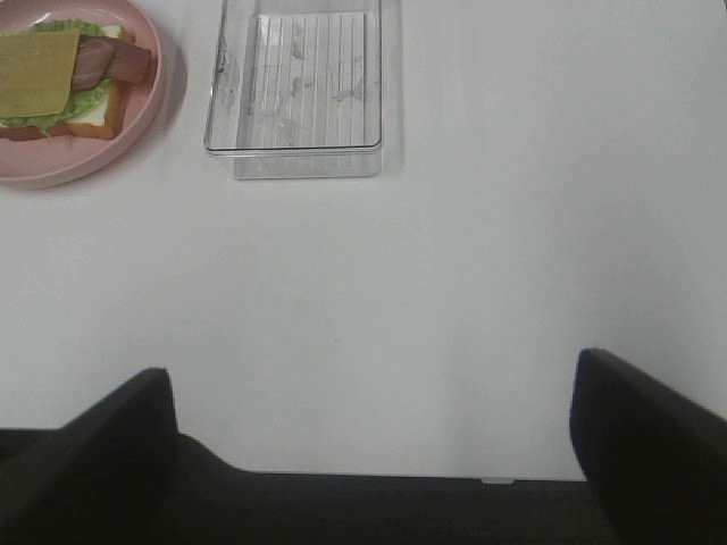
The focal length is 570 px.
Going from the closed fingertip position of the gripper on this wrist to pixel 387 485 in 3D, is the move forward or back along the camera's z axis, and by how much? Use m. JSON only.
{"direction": "forward", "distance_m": 0.243}

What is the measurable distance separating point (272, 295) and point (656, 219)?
0.287m

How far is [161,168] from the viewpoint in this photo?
462 millimetres

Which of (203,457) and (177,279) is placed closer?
(203,457)

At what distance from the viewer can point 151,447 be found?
107 millimetres

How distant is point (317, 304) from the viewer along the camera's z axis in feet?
1.345

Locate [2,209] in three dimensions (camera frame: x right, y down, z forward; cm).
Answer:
(-28.7, -3.3, 45.6)

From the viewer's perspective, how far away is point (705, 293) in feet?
1.304

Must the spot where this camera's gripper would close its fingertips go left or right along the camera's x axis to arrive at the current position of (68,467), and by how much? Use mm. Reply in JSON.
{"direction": "left", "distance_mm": 42}

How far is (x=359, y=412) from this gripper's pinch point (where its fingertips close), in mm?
271

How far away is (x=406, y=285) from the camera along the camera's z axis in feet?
1.350

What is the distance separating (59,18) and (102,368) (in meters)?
0.326

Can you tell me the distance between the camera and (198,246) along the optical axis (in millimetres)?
434

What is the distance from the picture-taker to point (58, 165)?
1.514 ft

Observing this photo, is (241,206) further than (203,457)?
Yes

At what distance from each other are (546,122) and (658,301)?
16.1cm

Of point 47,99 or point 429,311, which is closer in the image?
point 429,311

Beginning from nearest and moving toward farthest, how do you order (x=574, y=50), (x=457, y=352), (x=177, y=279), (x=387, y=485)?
(x=387, y=485) → (x=457, y=352) → (x=177, y=279) → (x=574, y=50)

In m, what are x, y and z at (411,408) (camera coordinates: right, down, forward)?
(0.032, 0.105, 0.379)

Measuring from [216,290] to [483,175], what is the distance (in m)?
0.221

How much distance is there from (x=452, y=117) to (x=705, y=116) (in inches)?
7.72

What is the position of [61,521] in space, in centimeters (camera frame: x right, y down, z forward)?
(-4.1, 3.7, 7.8)

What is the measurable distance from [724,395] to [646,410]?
0.343 metres

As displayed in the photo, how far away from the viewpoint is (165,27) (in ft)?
1.686

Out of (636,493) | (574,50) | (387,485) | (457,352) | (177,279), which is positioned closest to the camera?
(636,493)

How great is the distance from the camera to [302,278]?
418mm

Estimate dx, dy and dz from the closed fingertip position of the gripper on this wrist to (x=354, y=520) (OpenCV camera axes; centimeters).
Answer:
(-0.5, 13.6, 23.5)
